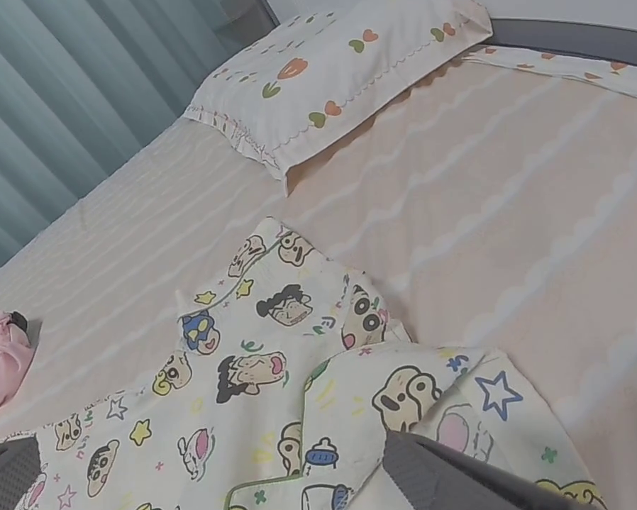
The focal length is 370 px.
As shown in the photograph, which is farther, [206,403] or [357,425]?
[206,403]

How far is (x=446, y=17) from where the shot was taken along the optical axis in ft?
1.62

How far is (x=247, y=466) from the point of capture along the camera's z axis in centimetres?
20.7

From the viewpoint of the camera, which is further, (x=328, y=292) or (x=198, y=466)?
(x=328, y=292)

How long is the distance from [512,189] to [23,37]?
5.352ft

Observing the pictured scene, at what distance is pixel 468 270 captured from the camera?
27.6cm

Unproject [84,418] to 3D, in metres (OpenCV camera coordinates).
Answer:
(-0.230, 0.172, 0.303)

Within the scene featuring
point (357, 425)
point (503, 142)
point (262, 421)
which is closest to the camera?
point (357, 425)

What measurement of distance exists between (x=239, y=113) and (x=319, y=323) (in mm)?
445

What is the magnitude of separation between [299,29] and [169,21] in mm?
869

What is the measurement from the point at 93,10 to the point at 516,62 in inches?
57.24

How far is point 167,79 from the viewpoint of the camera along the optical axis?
4.456 feet

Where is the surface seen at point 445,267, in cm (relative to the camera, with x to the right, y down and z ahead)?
(9.7, 0.9, 28.6)

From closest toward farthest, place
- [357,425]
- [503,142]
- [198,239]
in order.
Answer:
[357,425]
[503,142]
[198,239]

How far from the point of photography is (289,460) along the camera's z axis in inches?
8.27

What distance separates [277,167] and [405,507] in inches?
15.20

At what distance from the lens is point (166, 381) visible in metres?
0.29

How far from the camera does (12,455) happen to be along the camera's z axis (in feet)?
0.19

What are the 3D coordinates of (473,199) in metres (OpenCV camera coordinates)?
(0.136, -0.047, 0.322)

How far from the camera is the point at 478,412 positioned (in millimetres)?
200

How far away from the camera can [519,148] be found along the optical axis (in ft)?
1.11

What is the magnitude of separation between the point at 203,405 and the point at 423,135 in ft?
1.19

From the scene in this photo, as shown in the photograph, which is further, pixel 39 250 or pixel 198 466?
pixel 39 250
